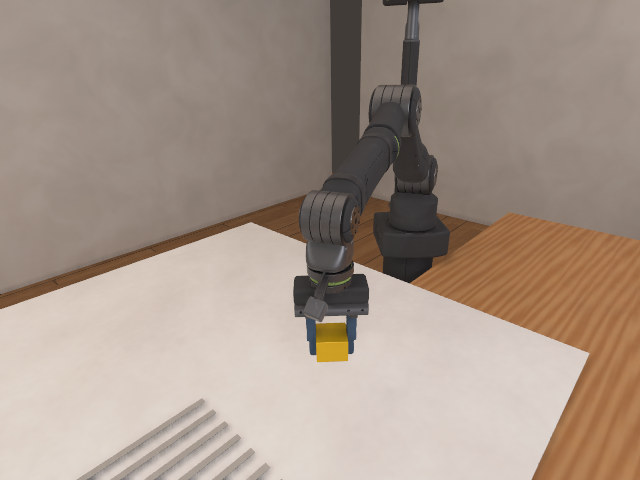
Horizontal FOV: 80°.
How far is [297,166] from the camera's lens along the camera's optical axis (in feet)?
13.77

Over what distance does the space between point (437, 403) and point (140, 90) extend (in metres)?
2.98

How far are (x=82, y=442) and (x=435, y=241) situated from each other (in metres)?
1.01

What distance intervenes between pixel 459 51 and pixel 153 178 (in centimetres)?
270.4

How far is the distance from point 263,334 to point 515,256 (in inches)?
34.49

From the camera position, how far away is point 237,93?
342.7 cm

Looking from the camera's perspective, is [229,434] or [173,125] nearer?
[229,434]

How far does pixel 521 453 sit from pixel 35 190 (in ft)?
9.87

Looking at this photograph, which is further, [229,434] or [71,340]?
[71,340]

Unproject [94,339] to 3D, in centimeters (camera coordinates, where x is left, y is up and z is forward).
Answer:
(54.5, -24.1, 92.6)

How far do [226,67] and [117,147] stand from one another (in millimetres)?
1150

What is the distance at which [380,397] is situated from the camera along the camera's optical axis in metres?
0.74

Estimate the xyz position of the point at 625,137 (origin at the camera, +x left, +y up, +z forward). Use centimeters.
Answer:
(-206.2, 69.2, 258.4)

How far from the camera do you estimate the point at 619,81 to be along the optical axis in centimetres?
251.6

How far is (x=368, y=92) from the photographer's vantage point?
3.87m

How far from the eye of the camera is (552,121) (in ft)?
9.34

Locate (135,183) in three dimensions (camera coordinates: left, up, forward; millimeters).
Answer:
(1444, 442, 2996)

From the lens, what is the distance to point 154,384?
30.96 inches

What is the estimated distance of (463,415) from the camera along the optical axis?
0.70m

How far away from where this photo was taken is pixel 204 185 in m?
3.44

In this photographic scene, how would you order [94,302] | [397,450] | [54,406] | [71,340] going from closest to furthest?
[397,450], [54,406], [71,340], [94,302]

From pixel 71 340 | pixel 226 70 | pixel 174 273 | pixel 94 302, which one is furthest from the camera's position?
pixel 226 70
